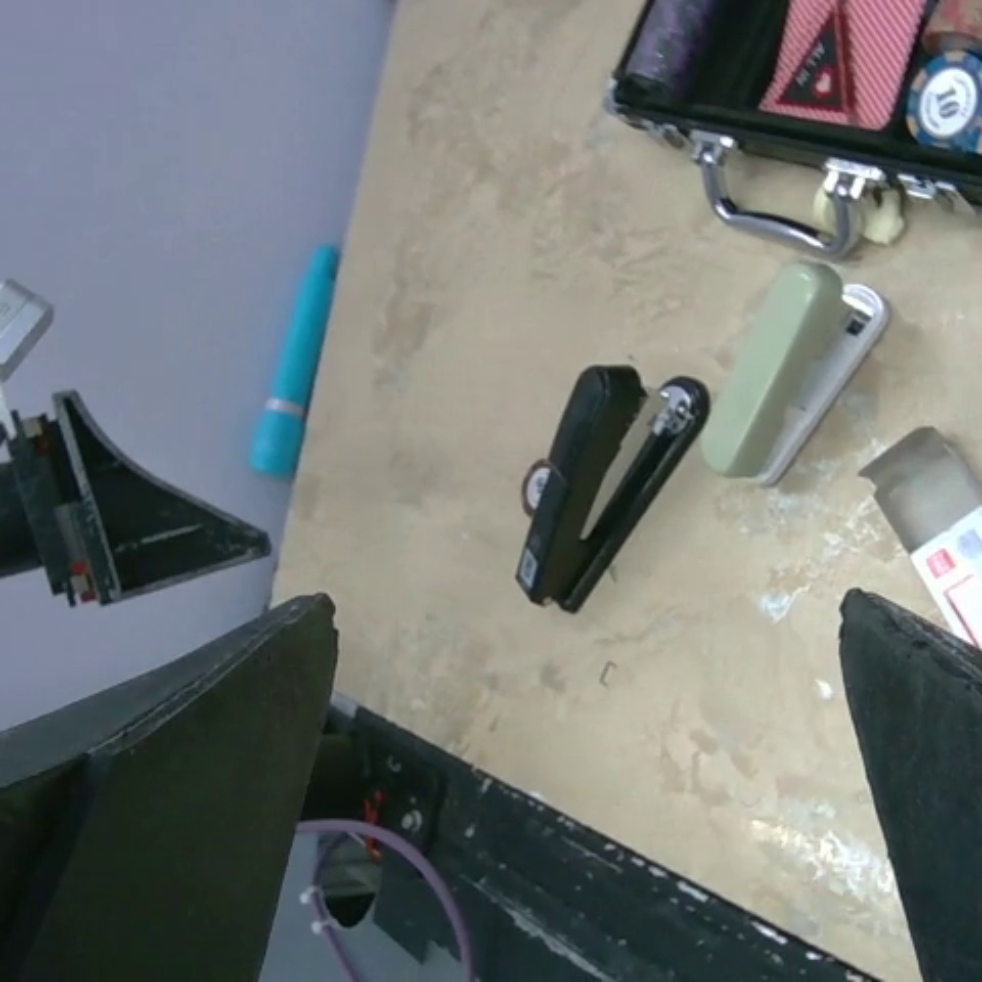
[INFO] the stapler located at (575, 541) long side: 134 mm.
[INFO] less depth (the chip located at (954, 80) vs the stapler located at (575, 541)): The chip.
